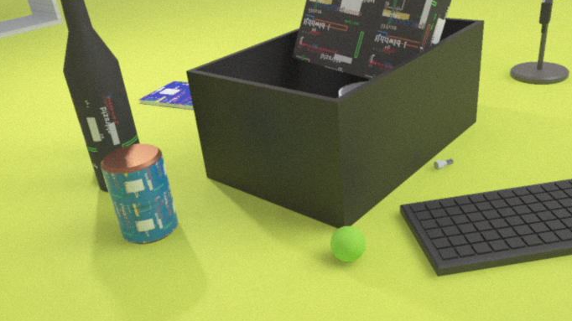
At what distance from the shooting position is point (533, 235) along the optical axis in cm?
57.4

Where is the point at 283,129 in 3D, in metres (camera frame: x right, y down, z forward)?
(-0.003, -0.038, 0.645)

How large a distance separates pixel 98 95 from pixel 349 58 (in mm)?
361

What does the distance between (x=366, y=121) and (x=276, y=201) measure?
176 millimetres

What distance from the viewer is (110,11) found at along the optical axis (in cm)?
218.7

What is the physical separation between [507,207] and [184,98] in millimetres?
706

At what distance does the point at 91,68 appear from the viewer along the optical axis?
710 mm

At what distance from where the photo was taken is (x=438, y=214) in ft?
2.07

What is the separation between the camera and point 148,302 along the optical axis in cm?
56.6

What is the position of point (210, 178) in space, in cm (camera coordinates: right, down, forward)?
(-11.6, 2.8, 80.3)

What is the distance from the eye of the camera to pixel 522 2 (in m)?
1.61

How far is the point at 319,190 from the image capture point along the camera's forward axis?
0.65 meters

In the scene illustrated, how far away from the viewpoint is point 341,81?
1001mm

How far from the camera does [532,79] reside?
1008 millimetres

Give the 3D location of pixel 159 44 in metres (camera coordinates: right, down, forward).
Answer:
(-0.380, -0.348, 1.593)
